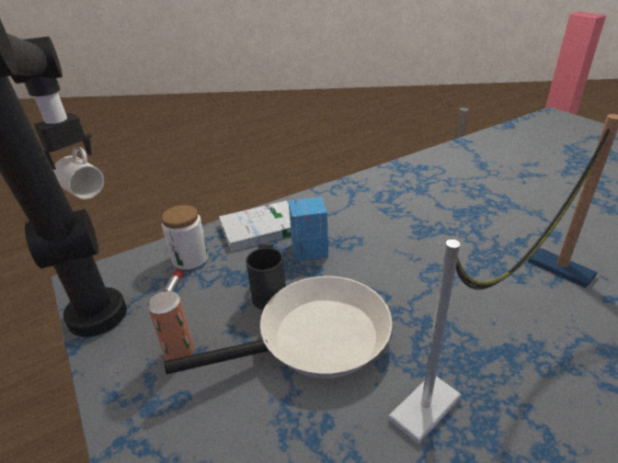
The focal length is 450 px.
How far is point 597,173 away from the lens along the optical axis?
0.833m

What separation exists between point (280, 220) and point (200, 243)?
8.70 inches

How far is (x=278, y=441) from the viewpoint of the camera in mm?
689

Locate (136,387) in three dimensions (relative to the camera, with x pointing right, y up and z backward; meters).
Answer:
(-0.296, -0.268, -0.782)

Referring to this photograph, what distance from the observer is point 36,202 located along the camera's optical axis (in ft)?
2.300

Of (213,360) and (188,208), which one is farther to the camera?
(188,208)

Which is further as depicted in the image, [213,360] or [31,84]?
[31,84]

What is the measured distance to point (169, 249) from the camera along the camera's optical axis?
101.4 centimetres

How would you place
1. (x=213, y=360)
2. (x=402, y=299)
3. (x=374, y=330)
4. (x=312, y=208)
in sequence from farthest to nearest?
1. (x=312, y=208)
2. (x=402, y=299)
3. (x=374, y=330)
4. (x=213, y=360)

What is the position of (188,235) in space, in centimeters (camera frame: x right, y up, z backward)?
(-26.0, -0.9, -98.3)

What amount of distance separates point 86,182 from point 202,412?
2.538 ft

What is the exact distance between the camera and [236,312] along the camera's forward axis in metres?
0.918

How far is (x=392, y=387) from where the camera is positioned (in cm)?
75.8

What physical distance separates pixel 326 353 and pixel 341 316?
9.6 centimetres

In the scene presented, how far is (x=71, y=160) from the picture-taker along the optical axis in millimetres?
1160

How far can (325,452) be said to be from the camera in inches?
26.45

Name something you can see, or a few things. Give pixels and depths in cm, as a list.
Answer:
- mug (82, 178): 123.1 cm
- jar (185, 237): 98.2 cm
- box (309, 228): 99.9 cm

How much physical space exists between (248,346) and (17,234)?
2198 mm
